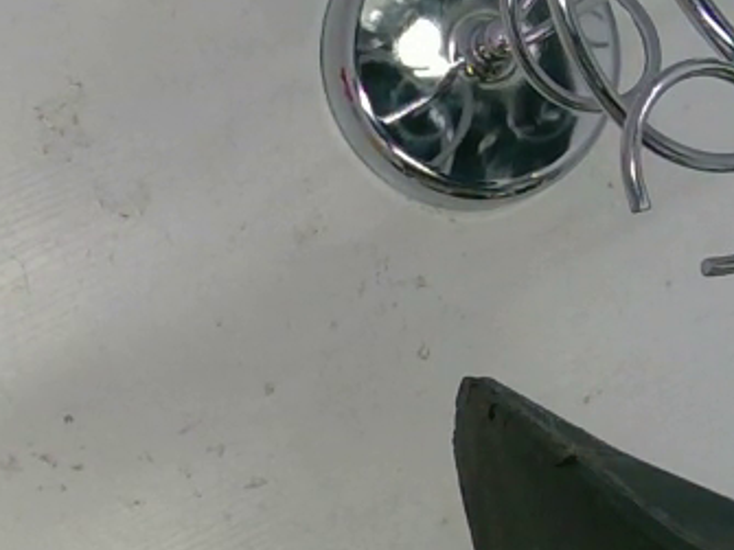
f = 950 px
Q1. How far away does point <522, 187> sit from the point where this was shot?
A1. 475mm

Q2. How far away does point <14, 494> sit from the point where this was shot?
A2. 406mm

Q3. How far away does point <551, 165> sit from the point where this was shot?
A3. 480mm

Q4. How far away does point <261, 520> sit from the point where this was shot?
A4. 442mm

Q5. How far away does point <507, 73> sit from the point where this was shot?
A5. 467mm

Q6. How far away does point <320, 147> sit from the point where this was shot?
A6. 459mm

